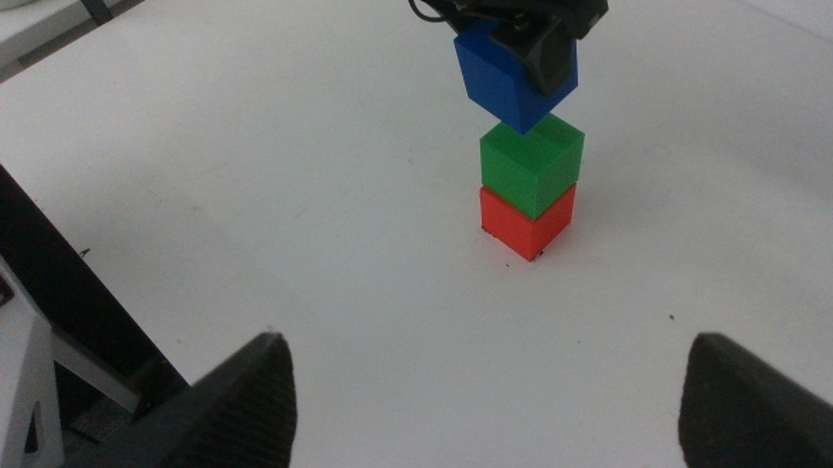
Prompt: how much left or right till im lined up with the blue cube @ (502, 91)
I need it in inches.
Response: 0.7 in right.

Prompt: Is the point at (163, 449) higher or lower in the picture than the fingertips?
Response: Lower.

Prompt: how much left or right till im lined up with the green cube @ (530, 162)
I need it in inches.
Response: 1.6 in right.

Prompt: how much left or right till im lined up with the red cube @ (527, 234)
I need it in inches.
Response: 1.8 in right.

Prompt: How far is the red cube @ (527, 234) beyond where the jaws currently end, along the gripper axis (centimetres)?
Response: 32.2 cm.

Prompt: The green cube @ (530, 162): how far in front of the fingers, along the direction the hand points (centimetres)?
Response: 28.9 cm.

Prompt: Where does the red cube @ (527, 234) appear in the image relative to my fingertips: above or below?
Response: Above.

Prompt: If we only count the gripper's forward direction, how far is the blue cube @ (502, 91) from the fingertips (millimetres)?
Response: 252 mm.

